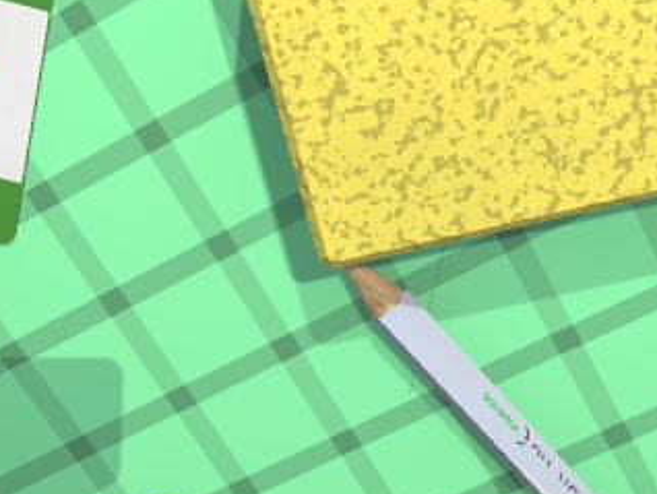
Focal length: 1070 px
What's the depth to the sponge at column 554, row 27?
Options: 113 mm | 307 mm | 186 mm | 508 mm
186 mm

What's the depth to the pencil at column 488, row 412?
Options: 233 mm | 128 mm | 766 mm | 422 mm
233 mm

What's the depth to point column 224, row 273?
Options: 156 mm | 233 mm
233 mm

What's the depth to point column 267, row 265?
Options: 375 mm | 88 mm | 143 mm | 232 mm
232 mm

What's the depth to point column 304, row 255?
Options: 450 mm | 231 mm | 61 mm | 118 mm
231 mm

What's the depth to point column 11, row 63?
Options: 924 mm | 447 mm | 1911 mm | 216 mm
216 mm

